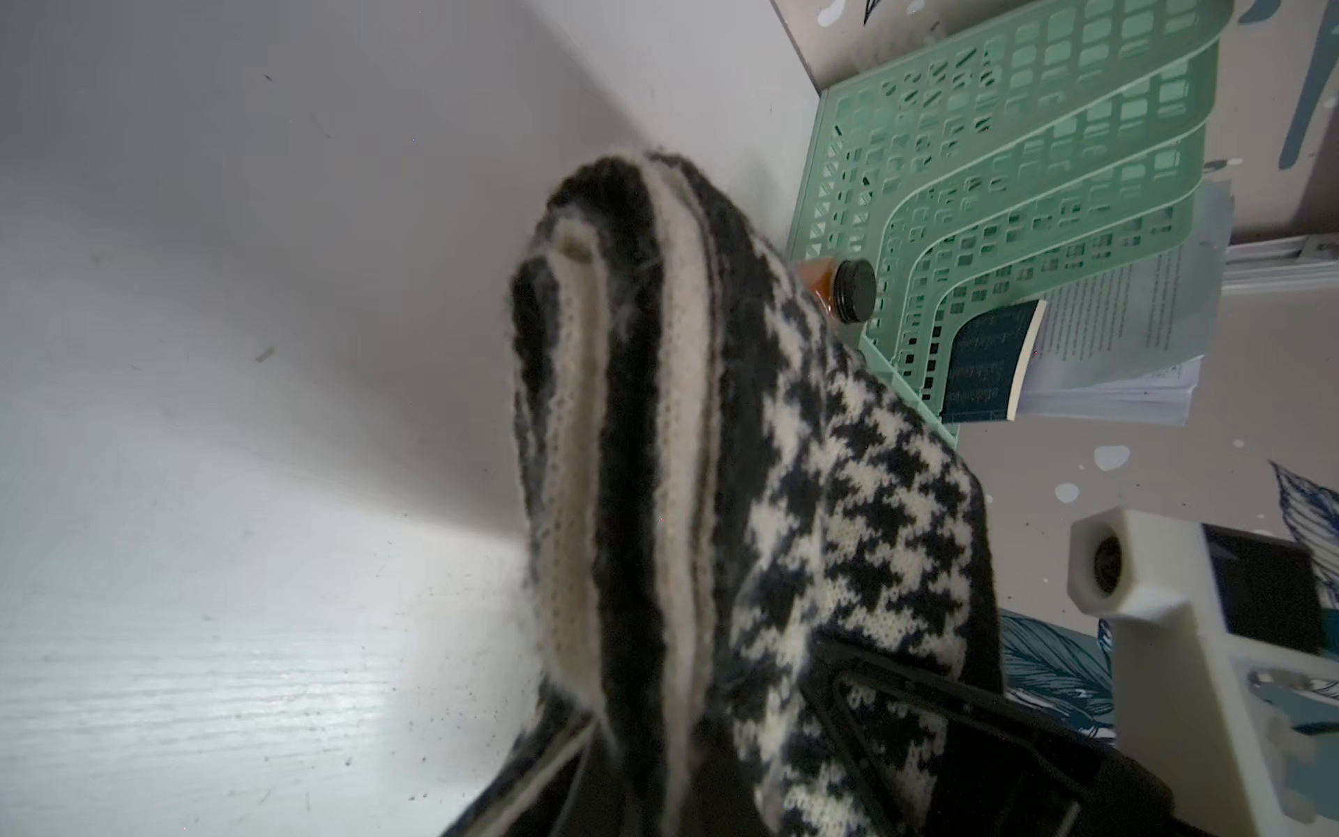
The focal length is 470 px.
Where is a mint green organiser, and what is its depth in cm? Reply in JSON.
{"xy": [950, 144], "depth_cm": 37.8}
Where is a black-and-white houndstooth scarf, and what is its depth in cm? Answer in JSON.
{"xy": [848, 547], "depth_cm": 15.8}
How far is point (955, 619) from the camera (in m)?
0.167
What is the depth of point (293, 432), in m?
0.195
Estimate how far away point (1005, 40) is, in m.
0.370
